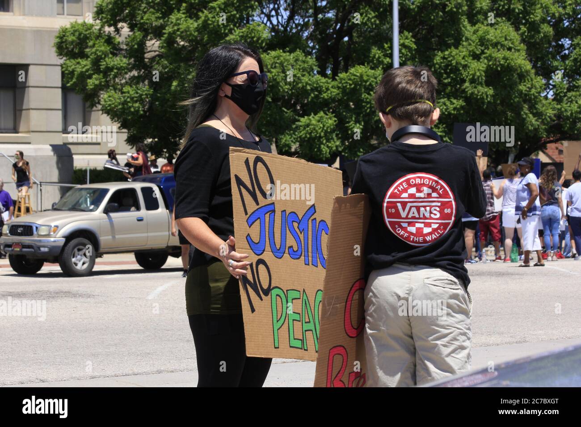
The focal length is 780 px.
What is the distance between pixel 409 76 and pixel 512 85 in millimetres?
24194

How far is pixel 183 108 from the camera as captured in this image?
3473mm

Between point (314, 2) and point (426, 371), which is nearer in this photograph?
point (426, 371)

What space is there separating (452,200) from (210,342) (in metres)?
1.10

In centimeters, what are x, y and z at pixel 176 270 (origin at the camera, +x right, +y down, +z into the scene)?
(-239, 119, 1625)

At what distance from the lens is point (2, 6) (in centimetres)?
2733

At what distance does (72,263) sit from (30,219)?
123 centimetres

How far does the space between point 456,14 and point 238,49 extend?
22636 millimetres

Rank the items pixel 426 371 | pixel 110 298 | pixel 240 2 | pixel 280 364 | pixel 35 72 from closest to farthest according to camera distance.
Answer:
pixel 426 371
pixel 280 364
pixel 110 298
pixel 240 2
pixel 35 72

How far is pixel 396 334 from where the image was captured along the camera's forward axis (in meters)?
3.00

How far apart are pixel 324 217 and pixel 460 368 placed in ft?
2.93

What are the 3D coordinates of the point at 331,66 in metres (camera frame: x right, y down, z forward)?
(1.43, -5.12, 27.03)

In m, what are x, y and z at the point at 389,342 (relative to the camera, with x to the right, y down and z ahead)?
(0.38, 0.50, 3.01)

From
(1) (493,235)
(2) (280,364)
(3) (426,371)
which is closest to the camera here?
(3) (426,371)

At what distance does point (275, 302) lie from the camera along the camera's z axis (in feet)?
10.3

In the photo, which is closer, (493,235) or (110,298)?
(110,298)

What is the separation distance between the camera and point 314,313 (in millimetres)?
3316

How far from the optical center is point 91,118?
29.1 metres

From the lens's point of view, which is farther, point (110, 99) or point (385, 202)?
point (110, 99)

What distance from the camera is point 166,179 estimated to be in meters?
18.0

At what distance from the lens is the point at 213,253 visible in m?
2.97

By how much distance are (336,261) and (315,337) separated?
1.43 feet

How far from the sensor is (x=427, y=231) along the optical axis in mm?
3004
